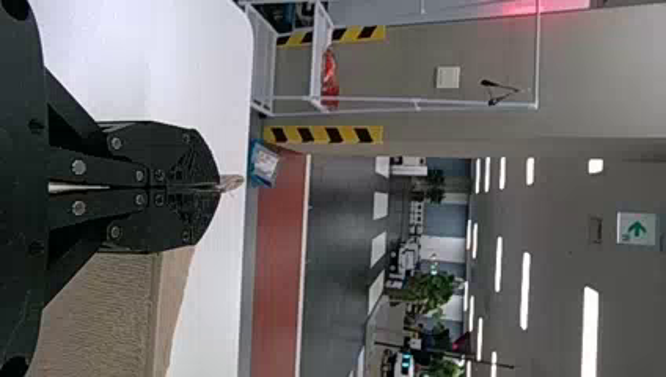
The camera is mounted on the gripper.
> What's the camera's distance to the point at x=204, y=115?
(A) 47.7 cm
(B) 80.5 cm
(A) 47.7 cm
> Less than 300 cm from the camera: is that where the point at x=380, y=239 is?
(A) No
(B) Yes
(A) No
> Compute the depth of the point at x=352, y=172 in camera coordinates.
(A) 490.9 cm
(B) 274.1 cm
(A) 490.9 cm
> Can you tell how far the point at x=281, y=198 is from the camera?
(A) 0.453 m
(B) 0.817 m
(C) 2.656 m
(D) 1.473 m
(C) 2.656 m
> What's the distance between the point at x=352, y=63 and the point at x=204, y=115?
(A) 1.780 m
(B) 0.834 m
(A) 1.780 m
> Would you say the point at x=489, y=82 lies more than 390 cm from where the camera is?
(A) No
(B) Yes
(A) No
